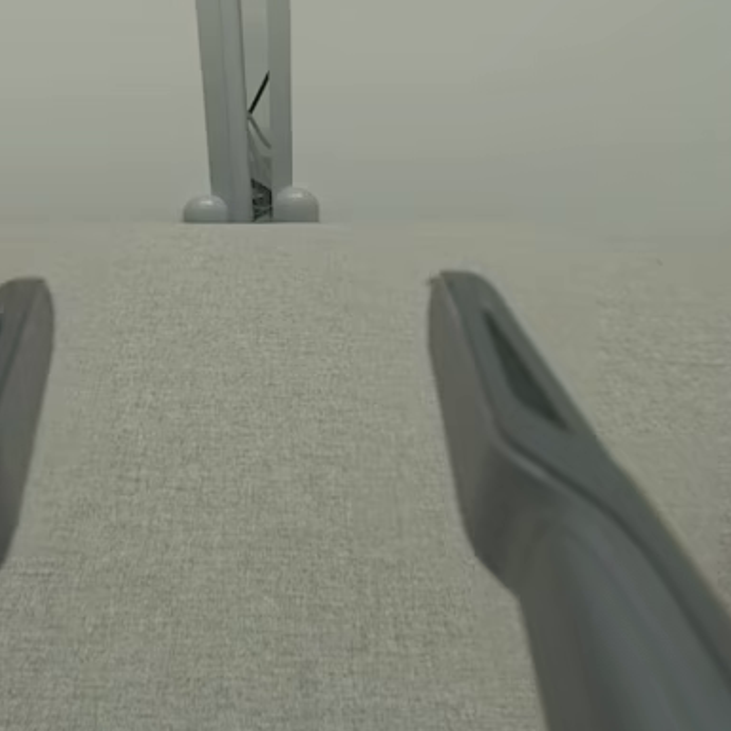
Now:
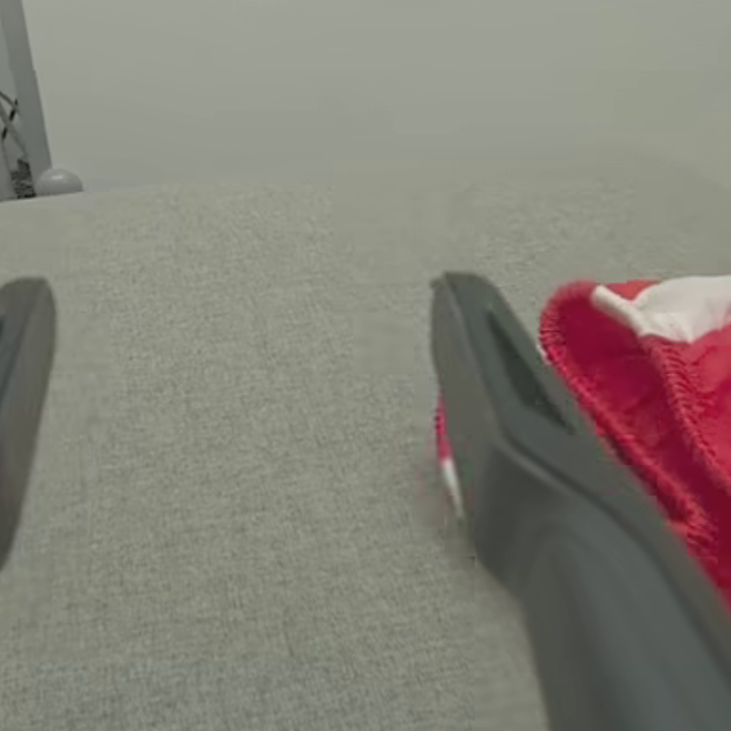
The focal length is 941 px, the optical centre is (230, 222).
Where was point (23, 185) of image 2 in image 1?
[261, 203]
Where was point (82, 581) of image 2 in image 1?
[407, 614]
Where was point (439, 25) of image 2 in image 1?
[706, 87]
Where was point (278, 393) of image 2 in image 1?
hidden
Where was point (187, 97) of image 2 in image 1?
[432, 133]
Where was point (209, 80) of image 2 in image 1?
[458, 118]
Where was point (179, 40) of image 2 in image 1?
[434, 77]
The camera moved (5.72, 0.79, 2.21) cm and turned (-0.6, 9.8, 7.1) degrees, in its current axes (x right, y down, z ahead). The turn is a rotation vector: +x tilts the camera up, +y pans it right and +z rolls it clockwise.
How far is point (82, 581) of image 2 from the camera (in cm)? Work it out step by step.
Match in image 1: (407, 614)
Lens distortion: small
With the camera's turn undone = (407, 614) rotated by (0.6, -9.8, -7.1) degrees = (289, 580)
Disparity in x = 289 - 82 = 207 px
Pixels from centre = 289 - 230 = 59 px
Depth = (focal length · move right - pixels from centre · move ahead) / disparity = (941 · 5.72 - 59 · 2.21) / 207 = (5382.52 - 130.39) / 207 = 5252.13 / 207 = 25.4 cm
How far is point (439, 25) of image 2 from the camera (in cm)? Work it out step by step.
Match in image 1: (706, 87)
Lens distortion: small
With the camera's turn undone = (706, 87) rotated by (0.6, -9.8, -7.1) degrees = (500, 41)
Disparity in x = 500 - 439 = 61 px
Pixels from centre = 500 - 230 = 270 px
Depth = (focal length · move right - pixels from centre · move ahead) / disparity = (941 · 5.72 - 270 · 2.21) / 61 = (5382.52 - 596.7) / 61 = 4785.82 / 61 = 78.5 cm
